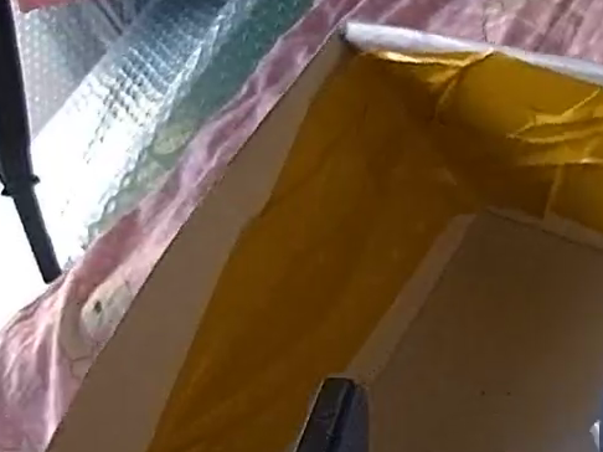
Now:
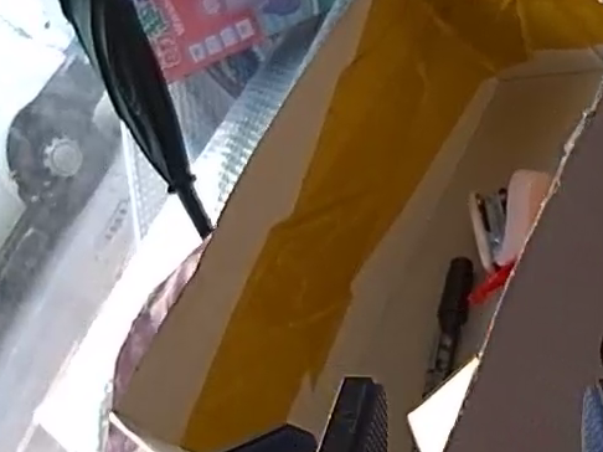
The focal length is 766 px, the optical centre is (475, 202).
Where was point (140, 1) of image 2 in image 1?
out of view
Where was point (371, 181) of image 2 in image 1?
[270, 388]
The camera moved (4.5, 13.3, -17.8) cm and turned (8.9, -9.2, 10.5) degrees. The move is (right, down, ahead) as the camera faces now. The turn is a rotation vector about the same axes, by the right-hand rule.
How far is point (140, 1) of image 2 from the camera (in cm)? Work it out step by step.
In image 1: out of view, so can't triangulate
Depth: about 82.6 cm
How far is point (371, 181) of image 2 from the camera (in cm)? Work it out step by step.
In image 1: (270, 388)
Lens distortion: too large to triangulate
Depth: about 44.5 cm
